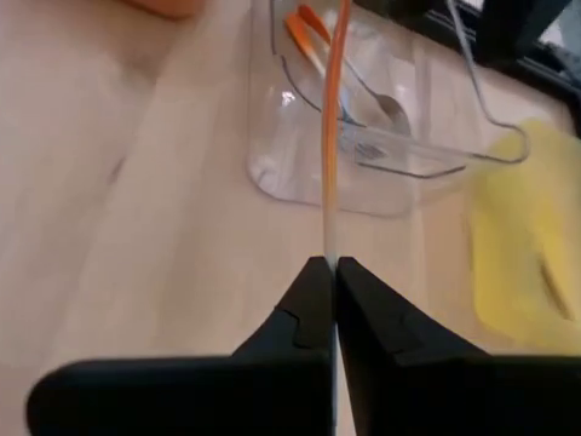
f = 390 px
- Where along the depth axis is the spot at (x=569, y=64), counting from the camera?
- approximately 0.511 m
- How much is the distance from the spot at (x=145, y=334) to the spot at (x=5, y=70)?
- approximately 0.195 m
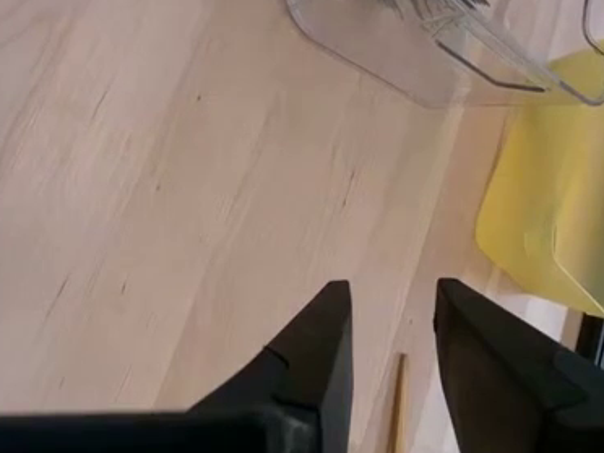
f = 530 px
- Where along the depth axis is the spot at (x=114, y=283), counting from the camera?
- approximately 0.235 m
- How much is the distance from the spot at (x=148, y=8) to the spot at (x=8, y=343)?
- approximately 0.152 m
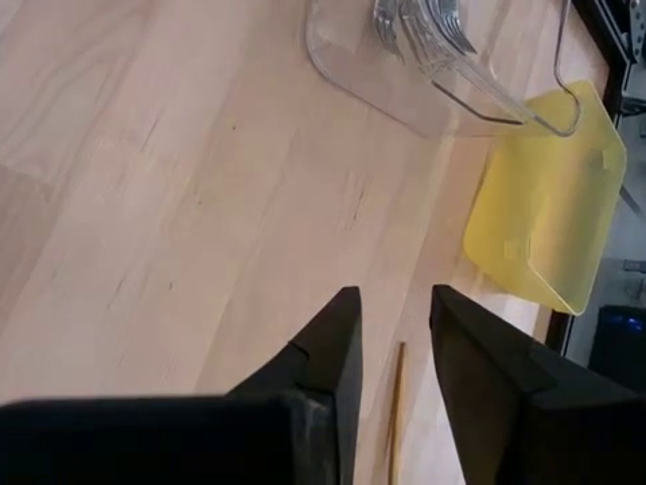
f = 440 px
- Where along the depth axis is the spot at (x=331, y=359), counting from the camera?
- approximately 0.069 m
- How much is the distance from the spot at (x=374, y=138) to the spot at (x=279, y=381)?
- approximately 0.271 m
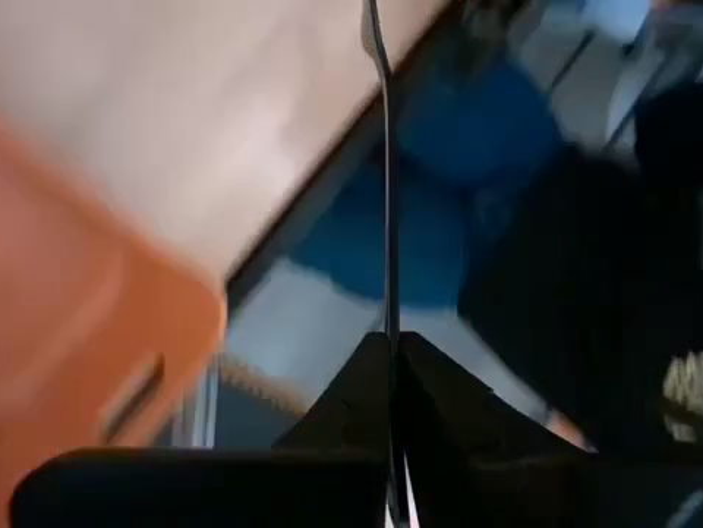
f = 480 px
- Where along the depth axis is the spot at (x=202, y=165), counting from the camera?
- approximately 0.274 m
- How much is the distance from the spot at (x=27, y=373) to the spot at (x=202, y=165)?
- approximately 0.146 m
